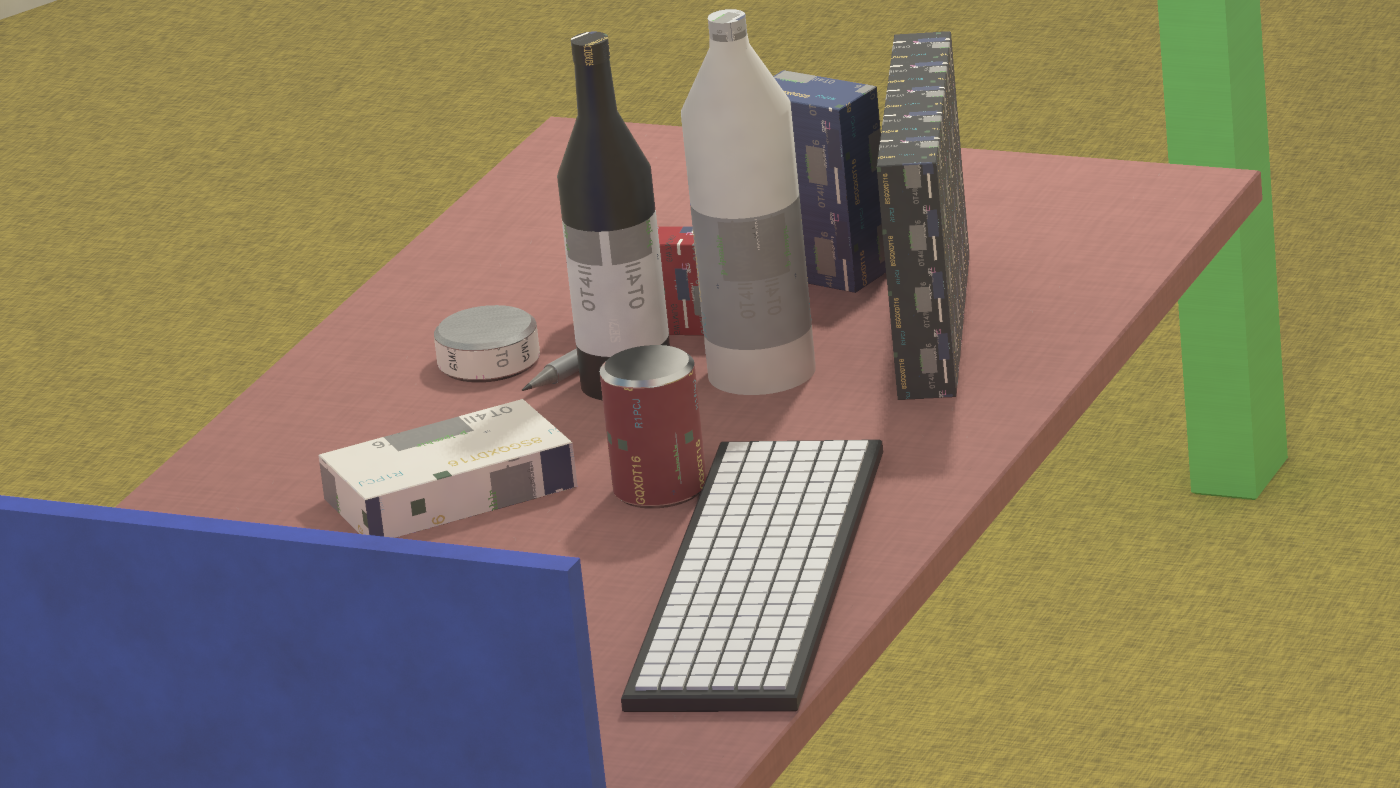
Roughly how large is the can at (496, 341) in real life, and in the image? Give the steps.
Physical size ~ 8.4 cm
Opposite edges: (436, 349), (537, 337)
Apparent size = sqrt((537 - 436)**2 + (349 - 337)**2) = 102 px
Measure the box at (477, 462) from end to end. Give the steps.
Physical size ~ 19.4 cm
Opposite edges: (329, 503), (567, 438)
Apparent size = sqrt((567 - 329)**2 + (503 - 438)**2) = 247 px
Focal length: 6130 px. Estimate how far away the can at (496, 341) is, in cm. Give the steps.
Distance = focal length * physical size / apparent size = 6130 * 8.4 / 102 = 504.8 cm
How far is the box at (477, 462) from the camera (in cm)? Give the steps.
Distance = focal length * physical size / apparent size = 6130 * 19.4 / 247 = 481.5 cm
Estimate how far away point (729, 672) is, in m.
4.47
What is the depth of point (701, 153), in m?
4.87
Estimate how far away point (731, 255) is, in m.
4.90
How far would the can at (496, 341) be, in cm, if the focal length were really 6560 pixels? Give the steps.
Distance = focal length * physical size / apparent size = 6560 * 8.4 / 102 = 540.2 cm
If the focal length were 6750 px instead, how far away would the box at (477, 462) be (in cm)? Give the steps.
Distance = focal length * physical size / apparent size = 6750 * 19.4 / 247 = 530.2 cm
